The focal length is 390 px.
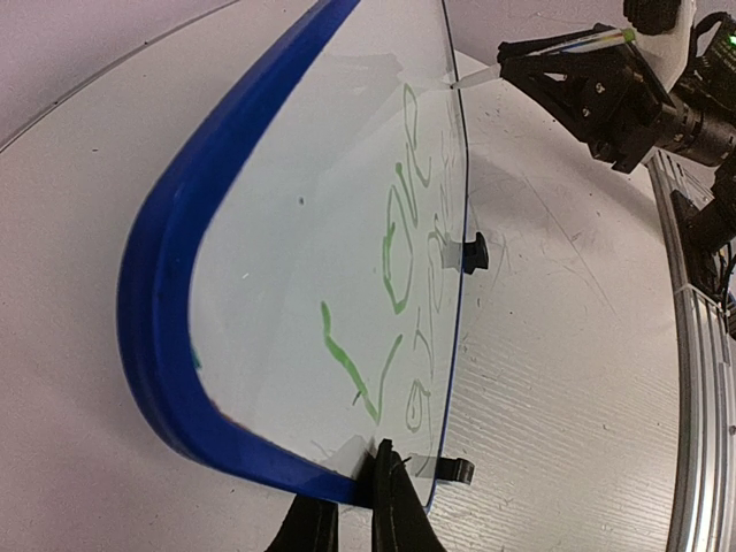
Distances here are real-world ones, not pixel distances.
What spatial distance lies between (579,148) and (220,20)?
52.3 centimetres

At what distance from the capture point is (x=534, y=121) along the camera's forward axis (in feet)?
1.544

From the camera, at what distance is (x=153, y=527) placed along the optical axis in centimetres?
16.1

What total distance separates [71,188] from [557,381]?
0.414m

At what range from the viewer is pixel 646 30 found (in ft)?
0.514

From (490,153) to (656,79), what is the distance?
22.7cm

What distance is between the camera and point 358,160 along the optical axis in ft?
0.255

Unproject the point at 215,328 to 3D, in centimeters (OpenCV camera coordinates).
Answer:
(-1.5, 0.6, 3.8)

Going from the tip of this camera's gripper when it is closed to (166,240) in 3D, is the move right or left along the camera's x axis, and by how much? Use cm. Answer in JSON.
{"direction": "left", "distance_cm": 1.7}

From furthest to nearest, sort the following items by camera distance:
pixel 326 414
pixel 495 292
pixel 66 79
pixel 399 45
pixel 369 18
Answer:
pixel 66 79
pixel 495 292
pixel 399 45
pixel 369 18
pixel 326 414

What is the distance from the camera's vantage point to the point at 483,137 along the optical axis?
0.411 m

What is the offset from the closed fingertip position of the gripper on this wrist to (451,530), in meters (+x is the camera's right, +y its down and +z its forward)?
(0.056, 0.107, 0.103)

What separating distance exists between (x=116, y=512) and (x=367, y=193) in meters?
0.216

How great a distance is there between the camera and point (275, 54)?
4.9 cm

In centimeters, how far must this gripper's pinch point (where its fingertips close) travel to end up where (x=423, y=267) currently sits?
7.1

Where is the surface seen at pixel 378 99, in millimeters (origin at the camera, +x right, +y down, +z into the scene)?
(5, -42, 91)

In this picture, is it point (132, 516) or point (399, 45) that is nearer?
point (399, 45)

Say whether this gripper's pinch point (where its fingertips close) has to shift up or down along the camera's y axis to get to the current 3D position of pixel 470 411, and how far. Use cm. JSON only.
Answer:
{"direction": "down", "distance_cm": 4.3}

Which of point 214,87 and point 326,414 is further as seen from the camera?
point 214,87

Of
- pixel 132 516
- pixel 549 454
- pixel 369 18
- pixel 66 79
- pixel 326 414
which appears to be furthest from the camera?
pixel 66 79

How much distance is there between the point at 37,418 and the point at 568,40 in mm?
404

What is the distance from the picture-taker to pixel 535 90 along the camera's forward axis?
0.219 m

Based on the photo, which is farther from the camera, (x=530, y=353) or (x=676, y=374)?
(x=676, y=374)

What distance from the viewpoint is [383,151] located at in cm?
9.3

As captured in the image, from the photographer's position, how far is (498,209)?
0.351 m

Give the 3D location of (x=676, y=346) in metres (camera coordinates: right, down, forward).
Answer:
(0.349, 0.085, 0.325)

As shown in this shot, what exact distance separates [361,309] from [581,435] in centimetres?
26.9
